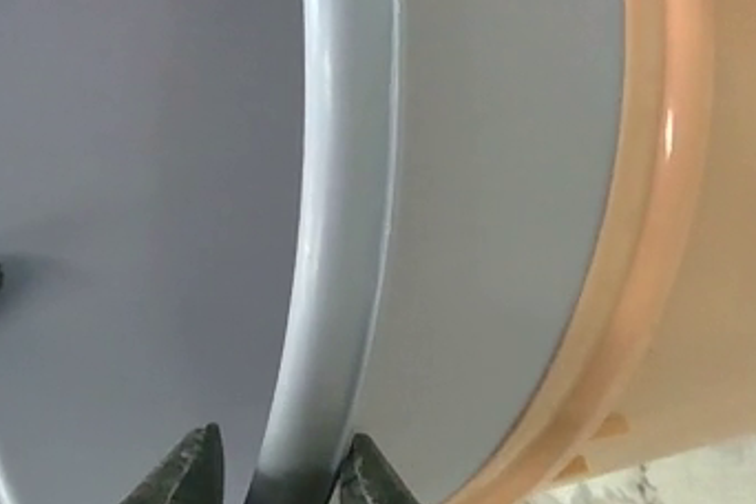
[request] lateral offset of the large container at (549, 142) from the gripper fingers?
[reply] Right: 46 mm.
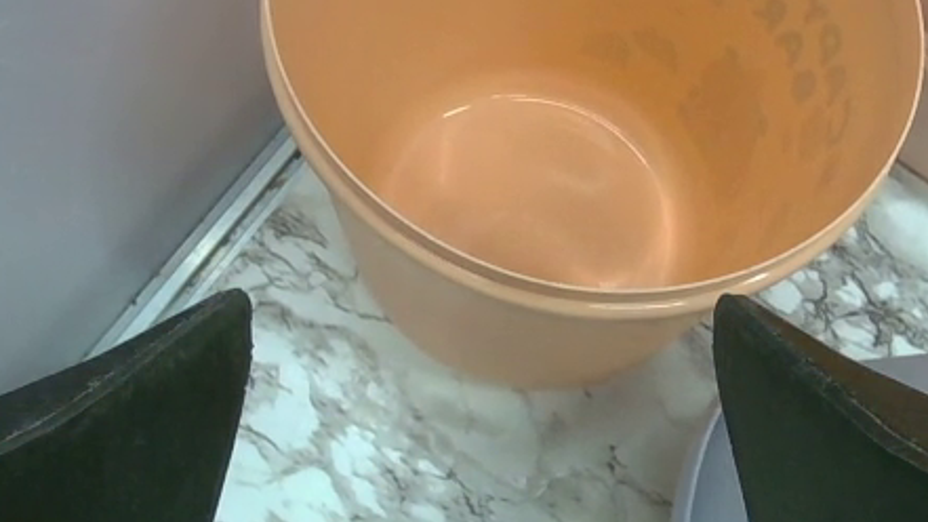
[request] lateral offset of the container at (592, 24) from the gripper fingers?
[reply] Right: 50 mm.
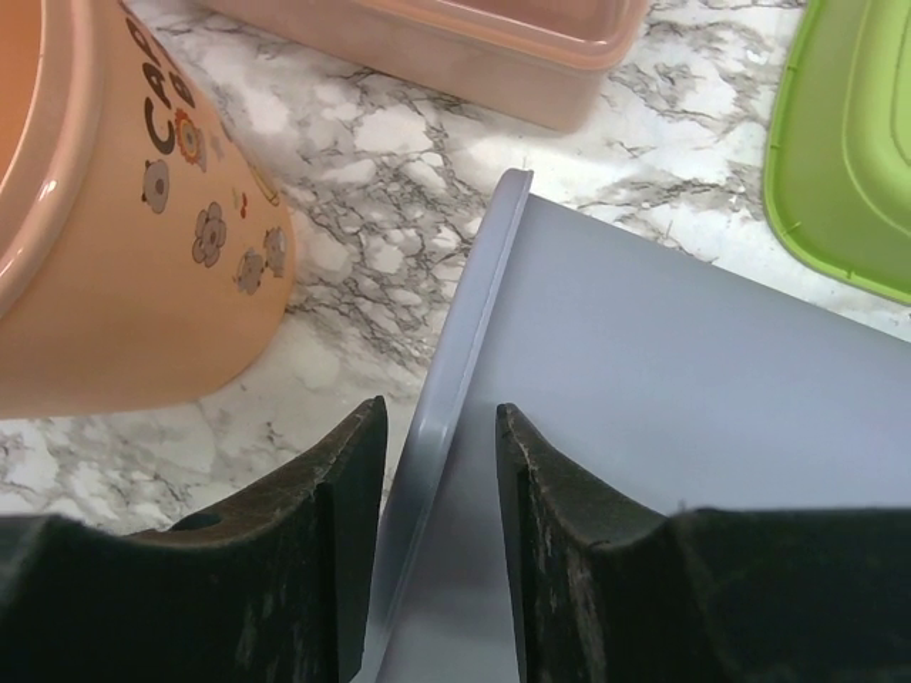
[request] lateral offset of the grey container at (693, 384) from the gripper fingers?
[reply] Right: 73 mm.
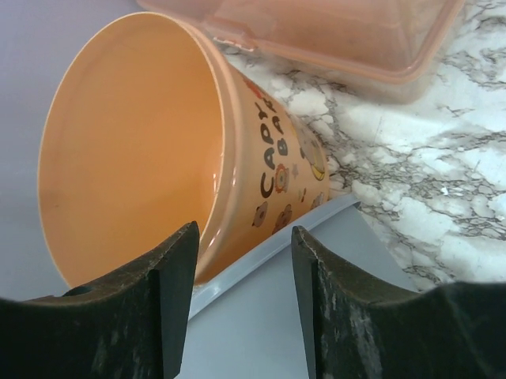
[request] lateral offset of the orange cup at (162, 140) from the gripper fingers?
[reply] Left: 105 mm.
